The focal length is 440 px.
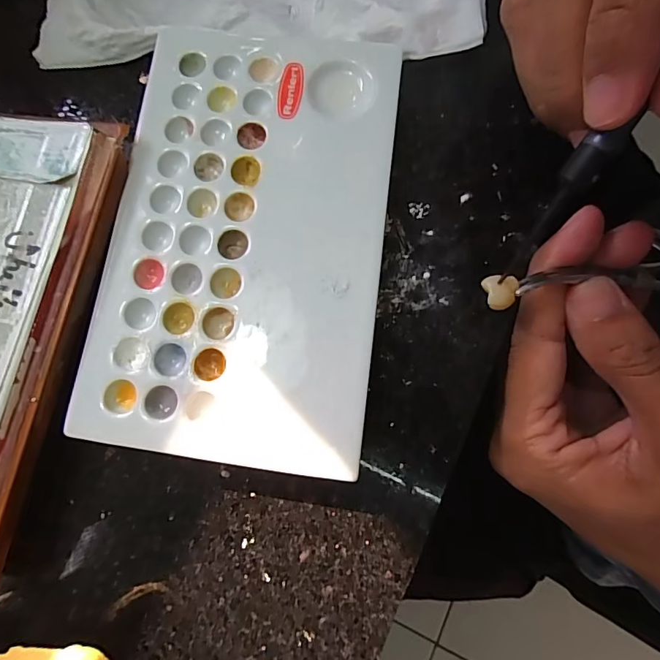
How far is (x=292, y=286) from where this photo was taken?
0.14 m

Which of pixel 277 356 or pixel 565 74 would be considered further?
pixel 277 356

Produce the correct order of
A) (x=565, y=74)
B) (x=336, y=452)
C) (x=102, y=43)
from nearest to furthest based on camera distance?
1. (x=565, y=74)
2. (x=336, y=452)
3. (x=102, y=43)

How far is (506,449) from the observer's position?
0.499 ft

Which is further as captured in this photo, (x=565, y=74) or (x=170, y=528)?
(x=170, y=528)

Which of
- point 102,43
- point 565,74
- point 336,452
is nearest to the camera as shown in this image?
point 565,74

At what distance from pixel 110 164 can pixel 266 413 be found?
0.327ft

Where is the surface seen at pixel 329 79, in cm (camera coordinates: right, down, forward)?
(0.0, -9.2, 15.6)

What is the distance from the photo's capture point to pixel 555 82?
108mm

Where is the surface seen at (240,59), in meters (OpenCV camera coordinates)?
(-0.034, -0.102, 0.159)

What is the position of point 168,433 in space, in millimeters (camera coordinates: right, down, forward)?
(-51, 32, 137)

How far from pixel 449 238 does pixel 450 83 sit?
6.3 cm

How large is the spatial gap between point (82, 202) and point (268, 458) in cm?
10.3

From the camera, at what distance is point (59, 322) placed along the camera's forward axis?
138mm

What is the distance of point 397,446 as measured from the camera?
0.14m

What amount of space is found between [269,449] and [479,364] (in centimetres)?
7.4

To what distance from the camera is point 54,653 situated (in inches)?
4.90

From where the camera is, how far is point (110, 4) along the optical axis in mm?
170

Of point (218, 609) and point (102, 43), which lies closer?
point (218, 609)

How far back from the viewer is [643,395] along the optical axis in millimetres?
130

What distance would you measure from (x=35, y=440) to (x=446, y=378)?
132 millimetres

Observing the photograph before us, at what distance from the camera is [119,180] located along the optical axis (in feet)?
0.49

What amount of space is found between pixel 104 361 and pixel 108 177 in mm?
62
